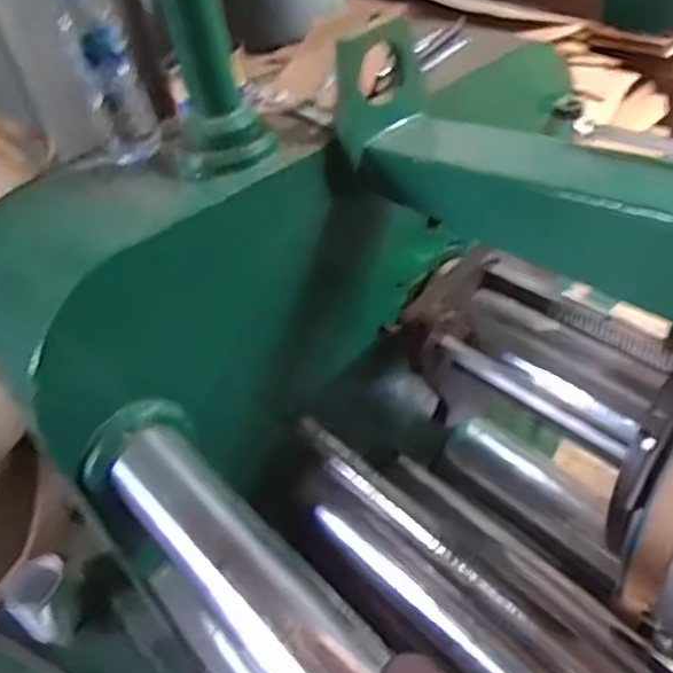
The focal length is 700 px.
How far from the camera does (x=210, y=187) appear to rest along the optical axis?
0.821 metres

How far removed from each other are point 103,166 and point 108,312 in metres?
0.265

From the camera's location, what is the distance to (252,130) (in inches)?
32.73

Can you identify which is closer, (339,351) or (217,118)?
(217,118)

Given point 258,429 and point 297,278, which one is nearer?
point 297,278

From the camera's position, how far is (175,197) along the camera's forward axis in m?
0.821

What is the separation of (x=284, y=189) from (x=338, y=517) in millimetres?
482

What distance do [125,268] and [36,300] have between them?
0.354 metres

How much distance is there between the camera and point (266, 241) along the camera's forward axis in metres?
0.854

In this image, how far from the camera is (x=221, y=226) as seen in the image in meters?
0.809

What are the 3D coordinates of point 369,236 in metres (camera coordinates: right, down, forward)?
(0.045, -0.135, 0.942)

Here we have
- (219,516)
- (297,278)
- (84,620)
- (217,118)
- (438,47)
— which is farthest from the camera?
(84,620)

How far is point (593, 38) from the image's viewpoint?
7.646 ft

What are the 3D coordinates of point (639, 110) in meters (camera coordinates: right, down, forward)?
(1.168, -0.874, 2.614)

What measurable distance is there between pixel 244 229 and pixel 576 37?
6.449 ft

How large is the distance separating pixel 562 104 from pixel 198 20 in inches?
25.71

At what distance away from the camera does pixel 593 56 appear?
238.2cm

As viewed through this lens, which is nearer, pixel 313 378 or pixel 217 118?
pixel 217 118

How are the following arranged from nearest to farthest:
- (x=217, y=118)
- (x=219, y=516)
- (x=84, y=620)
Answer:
(x=219, y=516) < (x=217, y=118) < (x=84, y=620)

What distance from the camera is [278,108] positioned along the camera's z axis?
0.956 meters

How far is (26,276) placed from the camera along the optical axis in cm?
99.9

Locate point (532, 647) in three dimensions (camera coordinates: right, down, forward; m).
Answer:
(0.210, 0.331, 0.758)

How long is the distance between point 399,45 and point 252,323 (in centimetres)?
38.8
